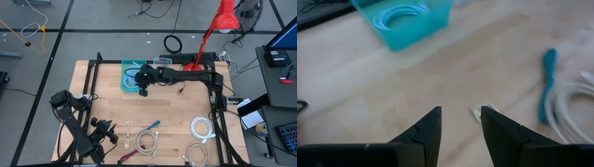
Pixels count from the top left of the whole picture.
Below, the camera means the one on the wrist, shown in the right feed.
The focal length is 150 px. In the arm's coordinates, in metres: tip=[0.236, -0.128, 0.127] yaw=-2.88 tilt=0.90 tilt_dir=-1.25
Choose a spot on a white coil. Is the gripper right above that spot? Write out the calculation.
White coil: pixel (571, 104)
Where the gripper would land: (459, 146)
Offset right in the picture ~ 0.193 m
Offset up in the picture ~ 0.064 m
Picture right, in the arm's axes = (cos(yaw), sin(yaw)) = (cos(-2.88), sin(-2.88)) = (-0.966, -0.259)
Picture up, in the arm's axes = (-sin(yaw), cos(yaw)) = (0.259, -0.966)
Move = offset right * picture right + offset up * picture up = 0.193 * (-0.966, -0.259) + 0.064 * (0.259, -0.966) = (-0.170, -0.112) m
New position = tip + move = (0.236, -0.128) + (-0.170, -0.112) = (0.066, -0.240) m
Distance to move = sqrt((-0.170)**2 + (-0.112)**2) = 0.204 m
Lined up (within 0.02 m)? 0.204 >= 0.02, so no
